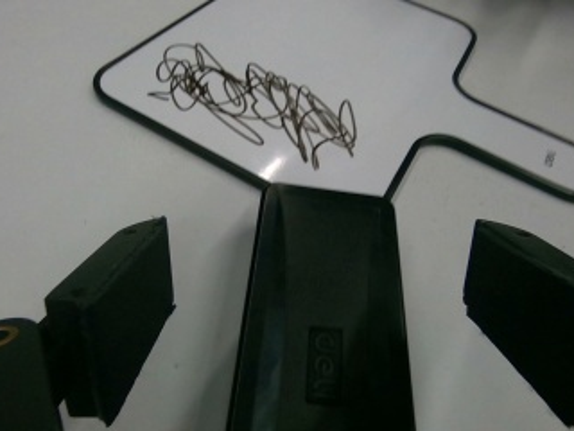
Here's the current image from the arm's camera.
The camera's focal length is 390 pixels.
Give the depth of the spot at pixel column 67, row 257 relative to the camera.
a) 15 cm b) 10 cm
a) 15 cm
Does the spot at pixel column 128, row 223 fall at a range of less than 40 cm from the camera?
a) Yes b) No
a) Yes
Is the spot at pixel column 69, row 187 in front of the spot at pixel column 183, row 307, as seen from the camera?
a) Yes b) No
b) No
Estimate the camera's range to the spot at pixel column 490, row 189.
a) 19 cm b) 29 cm
a) 19 cm
In three-dimensional space, how far apart are the spot at pixel column 304, row 266 and the spot at pixel column 183, row 307?
a) 11 cm b) 22 cm c) 5 cm d) 47 cm
c) 5 cm
I need to know: is the spot at pixel column 304, row 266 nearer the camera than the spot at pixel column 252, row 27 is?
a) Yes b) No
a) Yes
Let me check the distance from the spot at pixel column 67, row 257 to the spot at pixel column 252, row 27.
a) 25 cm b) 18 cm
b) 18 cm
